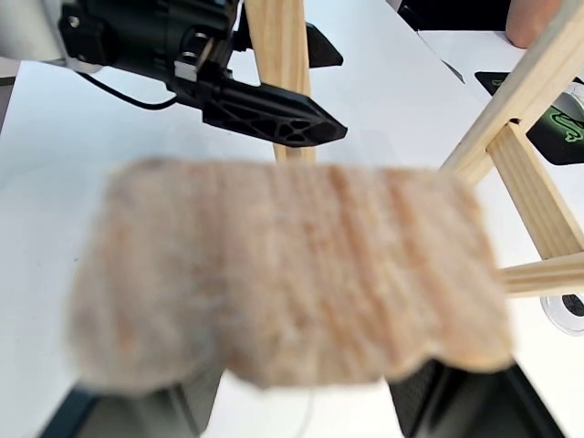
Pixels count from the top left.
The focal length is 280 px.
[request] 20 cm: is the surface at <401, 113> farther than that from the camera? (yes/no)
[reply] Yes
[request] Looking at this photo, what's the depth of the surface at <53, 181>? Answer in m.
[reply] The depth is 0.296 m.
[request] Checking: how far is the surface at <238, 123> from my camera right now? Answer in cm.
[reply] 14.4 cm or so.
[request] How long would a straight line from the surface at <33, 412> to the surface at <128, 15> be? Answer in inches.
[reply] approx 10.7 in
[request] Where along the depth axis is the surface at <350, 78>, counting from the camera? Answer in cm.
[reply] About 44.0 cm.
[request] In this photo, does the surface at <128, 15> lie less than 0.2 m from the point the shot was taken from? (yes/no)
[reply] Yes
